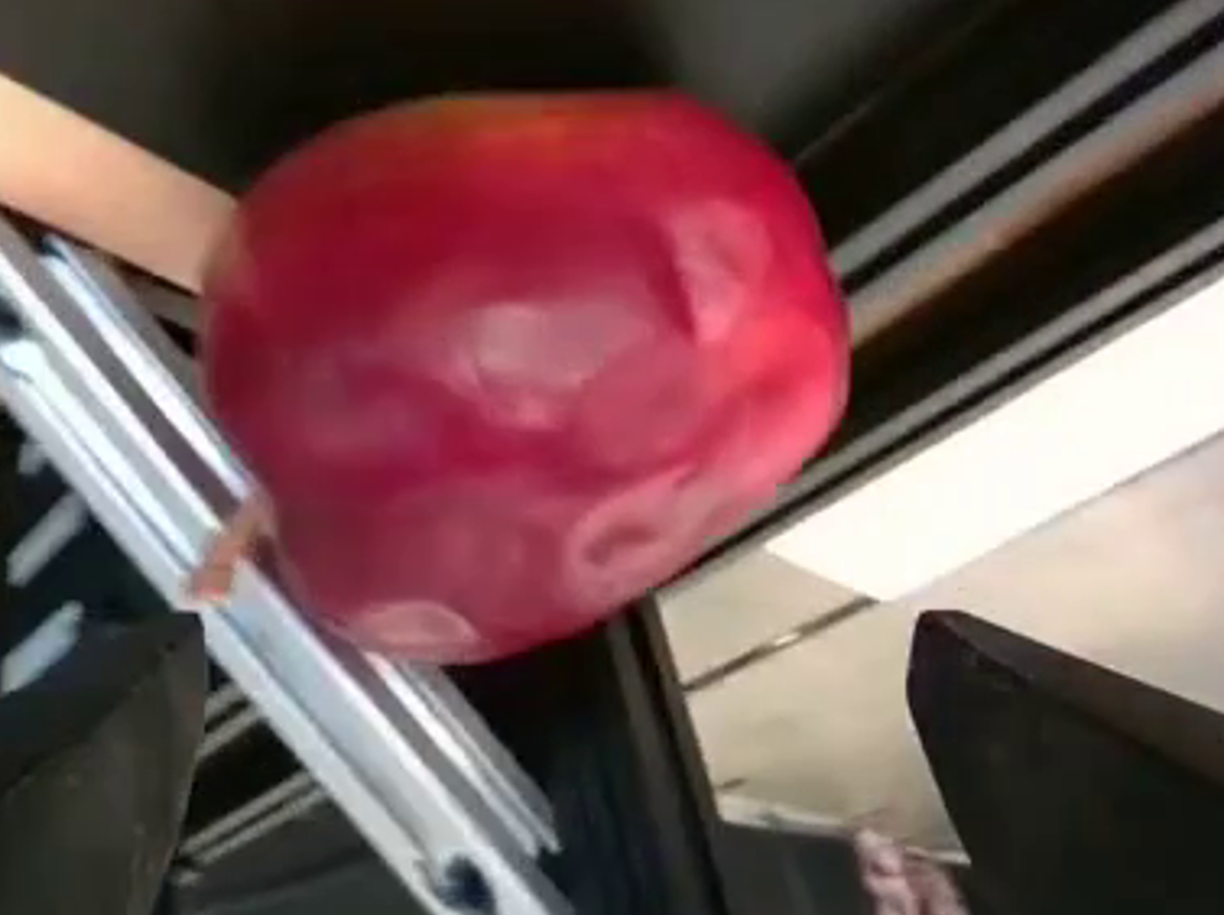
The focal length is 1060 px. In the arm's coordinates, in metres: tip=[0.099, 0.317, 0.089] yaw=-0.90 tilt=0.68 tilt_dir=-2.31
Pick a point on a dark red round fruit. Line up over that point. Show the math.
Dark red round fruit: at (530, 361)
Where the gripper would land: (554, 464)
Gap right in the image ≈ -0.002 m
Gap up in the image ≈ 0.010 m
Image right, in the arm's axes = (cos(yaw), sin(yaw)) = (cos(-0.90), sin(-0.90)) = (0.622, -0.783)
Image up, in the arm's axes = (-sin(yaw), cos(yaw)) = (0.783, 0.622)
Move = gap right · image right + gap up · image up = -0.002 · (0.622, -0.783) + 0.010 · (0.783, 0.622) = (0.007, 0.008) m
Target = tip + move = (0.099, 0.317) + (0.007, 0.008) = (0.106, 0.325) m
Distance to move = √(0.007² + 0.008²) = 0.011 m
Lined up before the move (within 0.02 m)? 0.011 < 0.02, so yes
